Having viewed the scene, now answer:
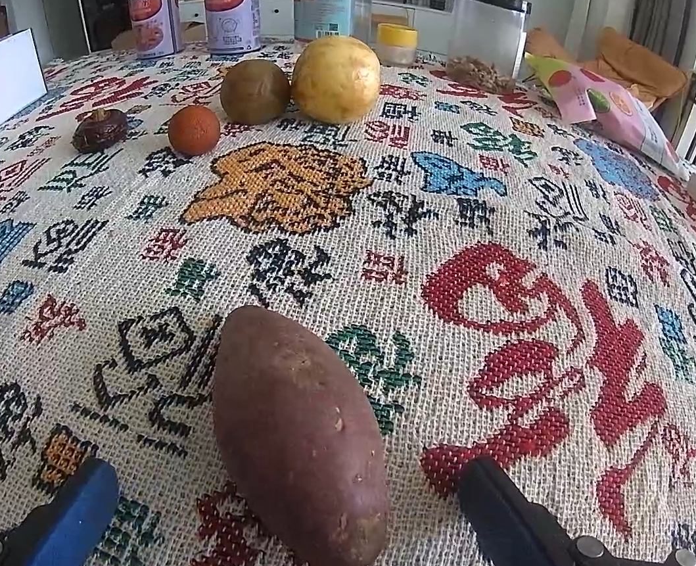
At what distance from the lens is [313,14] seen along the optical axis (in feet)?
1.246

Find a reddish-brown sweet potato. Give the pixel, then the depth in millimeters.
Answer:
(302, 442), 80 millimeters

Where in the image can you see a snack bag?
(608, 106)

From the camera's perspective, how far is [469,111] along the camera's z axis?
321mm

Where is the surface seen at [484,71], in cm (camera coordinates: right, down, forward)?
(15.3, -23.0, 38.0)

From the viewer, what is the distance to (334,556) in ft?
0.239

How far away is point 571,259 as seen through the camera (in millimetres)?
185

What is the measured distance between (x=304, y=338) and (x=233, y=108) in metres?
0.203

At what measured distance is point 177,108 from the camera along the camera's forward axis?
0.286 metres

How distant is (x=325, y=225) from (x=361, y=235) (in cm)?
1.7

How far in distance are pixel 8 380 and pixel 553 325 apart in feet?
0.716

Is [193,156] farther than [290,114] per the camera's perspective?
No

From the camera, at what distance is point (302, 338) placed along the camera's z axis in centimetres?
10.2

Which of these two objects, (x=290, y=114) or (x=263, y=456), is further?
(x=290, y=114)

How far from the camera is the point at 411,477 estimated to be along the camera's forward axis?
107mm

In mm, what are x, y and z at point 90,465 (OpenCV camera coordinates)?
(-64, 44, 79)

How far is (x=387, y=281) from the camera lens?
162 mm

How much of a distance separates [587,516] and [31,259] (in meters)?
0.258
